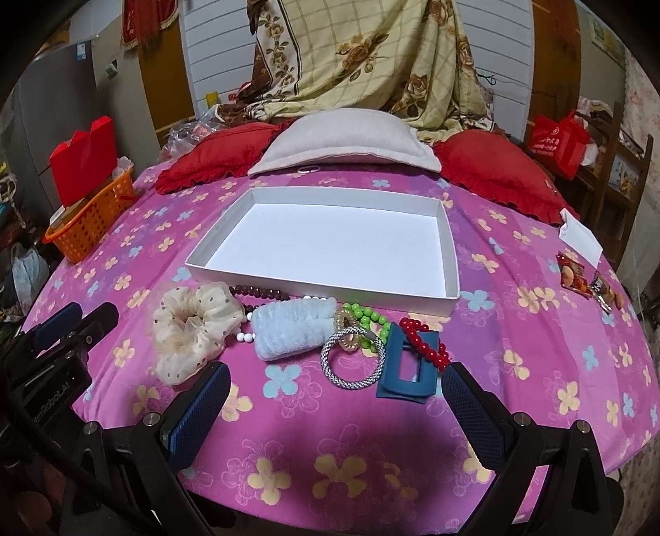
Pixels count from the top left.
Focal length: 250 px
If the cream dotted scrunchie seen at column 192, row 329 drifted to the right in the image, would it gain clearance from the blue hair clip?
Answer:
No.
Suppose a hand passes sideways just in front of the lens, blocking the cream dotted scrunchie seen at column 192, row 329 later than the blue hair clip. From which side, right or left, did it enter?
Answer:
Right.
